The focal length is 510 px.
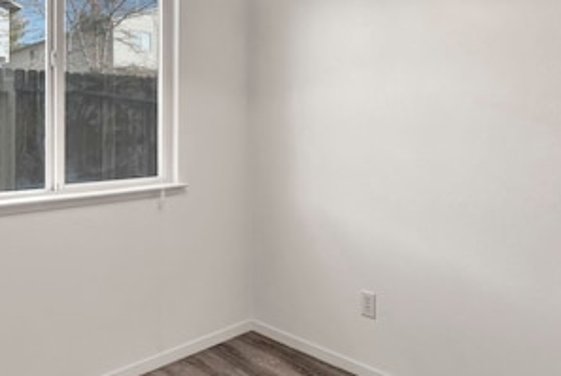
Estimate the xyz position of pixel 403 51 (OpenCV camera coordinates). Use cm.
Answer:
(57, -66, 246)

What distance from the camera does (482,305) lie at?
2.37 m

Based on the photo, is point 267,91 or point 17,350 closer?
point 17,350

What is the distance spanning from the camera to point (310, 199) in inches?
115

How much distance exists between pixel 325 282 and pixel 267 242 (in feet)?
1.47

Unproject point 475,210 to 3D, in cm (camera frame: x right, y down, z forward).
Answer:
(81, 8, 234)

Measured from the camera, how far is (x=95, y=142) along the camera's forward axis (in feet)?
8.14

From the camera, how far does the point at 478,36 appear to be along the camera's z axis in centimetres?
224

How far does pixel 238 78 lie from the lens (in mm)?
3035

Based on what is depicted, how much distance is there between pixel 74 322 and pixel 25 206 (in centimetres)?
61

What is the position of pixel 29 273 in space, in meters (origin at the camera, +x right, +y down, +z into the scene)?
(-1.11, 0.37, 2.18)

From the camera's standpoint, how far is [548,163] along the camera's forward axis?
84.1 inches

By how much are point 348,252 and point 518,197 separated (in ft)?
2.90

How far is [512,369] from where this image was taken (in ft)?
7.64

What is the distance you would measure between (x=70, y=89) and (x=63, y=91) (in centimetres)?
5

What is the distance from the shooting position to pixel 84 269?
2.39 meters

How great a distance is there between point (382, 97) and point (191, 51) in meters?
1.04

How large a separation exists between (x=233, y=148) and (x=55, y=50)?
1.19 metres

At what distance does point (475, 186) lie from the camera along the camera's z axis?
233cm

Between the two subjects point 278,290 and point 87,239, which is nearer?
point 87,239

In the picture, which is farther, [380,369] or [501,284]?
[380,369]
